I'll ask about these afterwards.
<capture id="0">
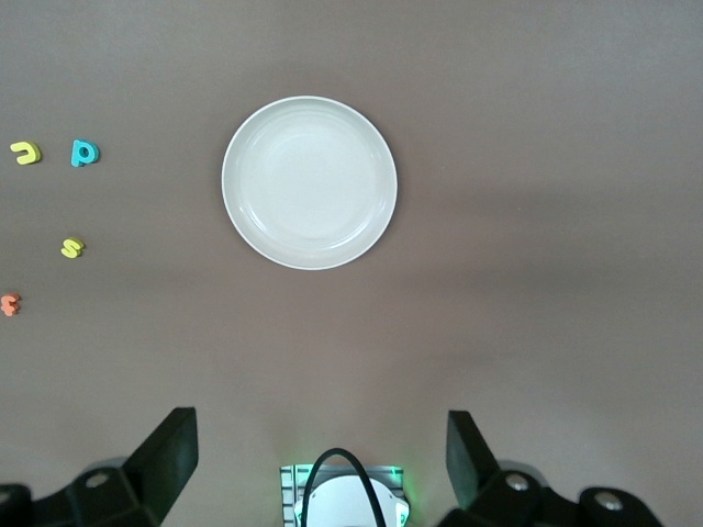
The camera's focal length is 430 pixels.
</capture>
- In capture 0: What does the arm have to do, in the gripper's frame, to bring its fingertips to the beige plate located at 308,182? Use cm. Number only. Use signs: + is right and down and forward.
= [-4.0, -11.7, +35.3]
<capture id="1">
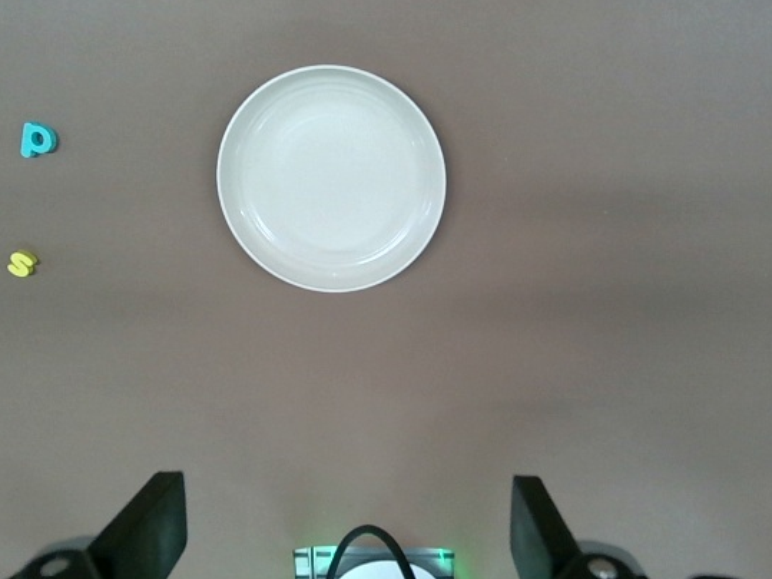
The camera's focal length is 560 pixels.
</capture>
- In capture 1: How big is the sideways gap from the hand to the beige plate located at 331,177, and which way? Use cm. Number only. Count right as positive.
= -3.9
